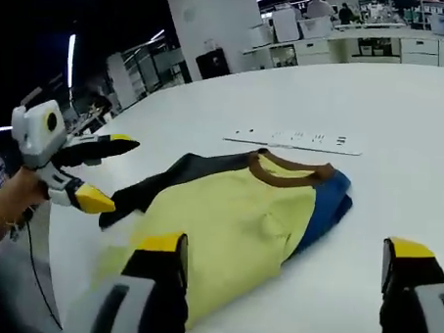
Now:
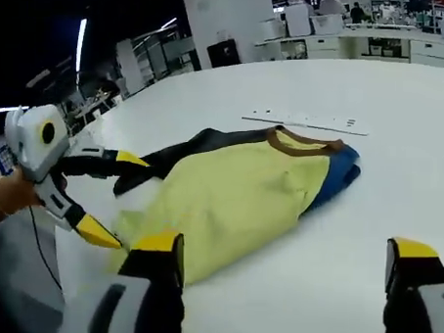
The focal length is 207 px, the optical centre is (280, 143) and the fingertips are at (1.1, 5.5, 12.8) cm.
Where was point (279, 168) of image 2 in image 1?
[260, 205]
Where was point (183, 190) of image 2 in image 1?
[164, 226]
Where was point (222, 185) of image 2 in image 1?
[201, 223]
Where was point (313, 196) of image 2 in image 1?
[297, 240]
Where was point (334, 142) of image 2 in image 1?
[323, 167]
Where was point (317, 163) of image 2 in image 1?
[301, 198]
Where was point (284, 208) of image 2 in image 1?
[265, 253]
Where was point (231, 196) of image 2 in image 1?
[210, 236]
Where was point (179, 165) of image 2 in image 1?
[159, 197]
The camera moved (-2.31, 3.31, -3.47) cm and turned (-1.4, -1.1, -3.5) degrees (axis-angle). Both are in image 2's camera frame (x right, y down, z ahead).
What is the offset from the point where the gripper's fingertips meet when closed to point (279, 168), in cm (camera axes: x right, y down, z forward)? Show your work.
In image 1: (260, 205)
Lens distortion: small
Corrected for the turn = (260, 205) rotated by (1.4, 1.1, 3.5) degrees = (261, 198)
Disparity in y = 198 - 168 = 30 px
Pixels from centre = 198 - 143 = 55 px
Depth = (focal length * move down - pixels from centre * move ahead) / disparity = (207 * 3.31 - 55 * (-3.47)) / 30 = (685.17 - (-190.85)) / 30 = 876.02 / 30 = 29.2 cm
Right of the camera ≈ -0.2 cm
Down from the camera ≈ 3.7 cm
Offset = (right, down, depth) - fingertips = (-0.2, 3.7, 29.2) - (1.1, 5.5, 12.8) = (-1.3, -1.8, 16.4) cm
Is that point where the fingertips would close? no
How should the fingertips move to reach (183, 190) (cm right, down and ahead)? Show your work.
In image 1: (164, 226)
Lens distortion: too large to triangulate
Depth by eye ≈ 28.2 cm
Right of the camera ≈ -14.6 cm
Down from the camera ≈ 7.1 cm
Offset = (right, down, depth) - fingertips = (-14.6, 7.1, 28.2) - (1.1, 5.5, 12.8) = (-15.7, 1.6, 15.4) cm
Is that point where the fingertips would close? no
